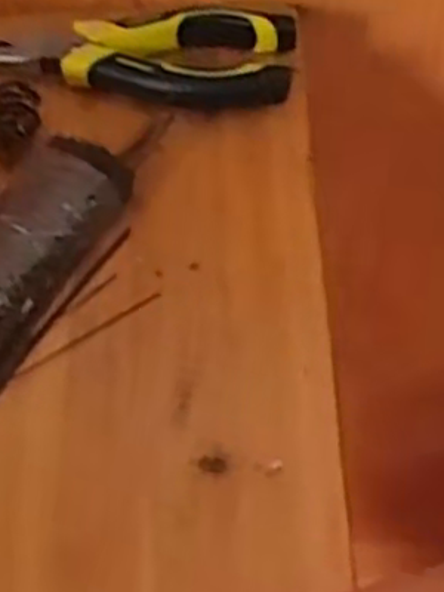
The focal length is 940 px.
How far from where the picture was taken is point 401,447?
78.6cm

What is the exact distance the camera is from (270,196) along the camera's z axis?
1.215 feet

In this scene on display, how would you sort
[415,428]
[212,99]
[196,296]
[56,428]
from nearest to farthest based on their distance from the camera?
[56,428] < [196,296] < [212,99] < [415,428]

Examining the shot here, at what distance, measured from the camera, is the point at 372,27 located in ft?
1.53

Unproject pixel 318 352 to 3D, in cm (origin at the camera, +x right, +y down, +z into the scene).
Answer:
(3.3, 2.0, 32.3)

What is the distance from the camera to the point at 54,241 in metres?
0.34

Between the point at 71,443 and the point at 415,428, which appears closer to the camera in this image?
the point at 71,443

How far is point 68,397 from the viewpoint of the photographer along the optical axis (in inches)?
12.30

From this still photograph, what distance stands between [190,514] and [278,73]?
0.650 feet

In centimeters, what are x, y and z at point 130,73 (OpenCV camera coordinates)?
(-3.9, -9.4, 40.5)

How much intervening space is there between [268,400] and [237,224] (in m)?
0.08

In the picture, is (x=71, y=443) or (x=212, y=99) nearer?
(x=71, y=443)

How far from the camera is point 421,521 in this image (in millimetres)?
882

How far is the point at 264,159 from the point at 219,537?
0.16 metres

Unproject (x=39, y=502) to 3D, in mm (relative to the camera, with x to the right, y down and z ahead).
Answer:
(-57, 65, 288)

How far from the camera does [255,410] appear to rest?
31.0cm

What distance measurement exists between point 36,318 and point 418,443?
51.4 cm

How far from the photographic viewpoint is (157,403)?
1.020 ft

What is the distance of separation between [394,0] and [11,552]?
31.2cm

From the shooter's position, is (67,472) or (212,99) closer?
(67,472)

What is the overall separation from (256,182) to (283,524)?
0.469 feet

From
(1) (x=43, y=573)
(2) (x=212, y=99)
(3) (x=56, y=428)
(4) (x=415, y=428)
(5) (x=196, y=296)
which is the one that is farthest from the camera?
(4) (x=415, y=428)

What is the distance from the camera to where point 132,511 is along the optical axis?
0.29 metres
